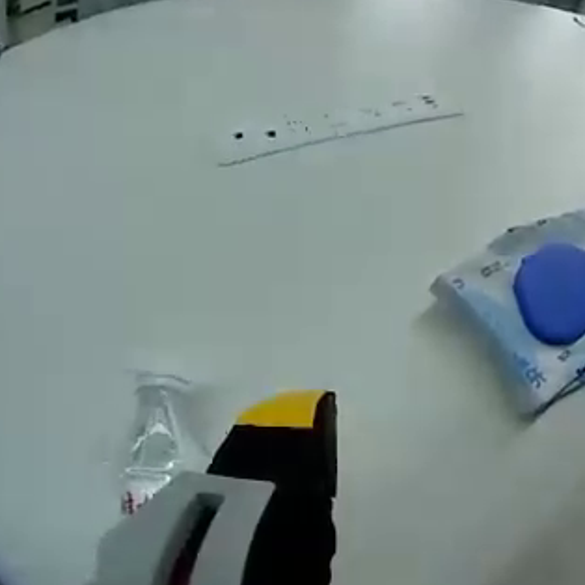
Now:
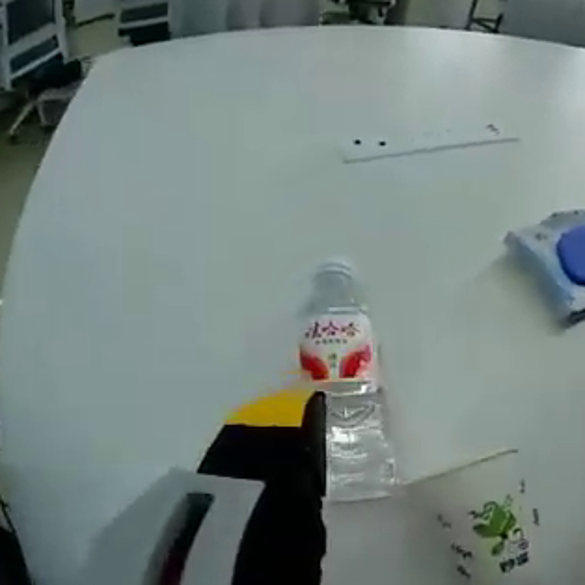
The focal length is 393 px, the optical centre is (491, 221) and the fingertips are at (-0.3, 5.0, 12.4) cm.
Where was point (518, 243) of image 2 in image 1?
[453, 293]
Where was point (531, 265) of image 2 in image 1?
[474, 327]
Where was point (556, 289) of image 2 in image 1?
[513, 363]
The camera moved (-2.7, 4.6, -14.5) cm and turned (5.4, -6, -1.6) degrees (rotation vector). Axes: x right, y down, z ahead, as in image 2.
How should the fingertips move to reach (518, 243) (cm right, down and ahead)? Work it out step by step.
Same point in image 1: (453, 293)
Lens distortion: small
Corrected for the turn = (453, 293) rotated by (-5.4, 6, 1.6) degrees = (491, 331)
Parallax in y = 331 - 243 = 88 px
Pixels from centre = 331 - 221 = 110 px
Depth = (focal length * move down - pixels from centre * move ahead) / parallax = (393 * 4.6 - 110 * (-14.5)) / 88 = (1807.8 - (-1595)) / 88 = 3402.8 / 88 = 38.7 cm
Right of the camera = (x - centre x) * depth / focal length = (518 - 491) * 38.7 / 393 = 2.7 cm
Down from the camera = (y - centre y) * depth / focal length = (243 - 221) * 38.7 / 393 = 2.2 cm
Offset = (right, down, depth) - fingertips = (2.7, 2.2, 38.7) - (-0.3, 5.0, 12.4) = (3.0, -2.8, 26.3) cm
Between the fingers? no
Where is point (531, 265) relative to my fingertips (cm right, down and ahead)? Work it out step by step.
Same point in image 1: (474, 327)
Lens distortion: small
Corrected for the turn = (474, 327) rotated by (-5.4, 6, 1.6) degrees = (512, 368)
Parallax in y = 368 - 265 = 103 px
Pixels from centre = 368 - 221 = 147 px
Depth = (focal length * move down - pixels from centre * move ahead) / parallax = (393 * 4.6 - 147 * (-14.5)) / 103 = (1807.8 - (-2131.5)) / 103 = 3939.3 / 103 = 38.2 cm
Right of the camera = (x - centre x) * depth / focal length = (531 - 491) * 38.2 / 393 = 3.9 cm
Down from the camera = (y - centre y) * depth / focal length = (265 - 221) * 38.2 / 393 = 4.3 cm
Offset = (right, down, depth) - fingertips = (3.9, 4.3, 38.2) - (-0.3, 5.0, 12.4) = (4.2, -0.7, 25.8) cm
Between the fingers? no
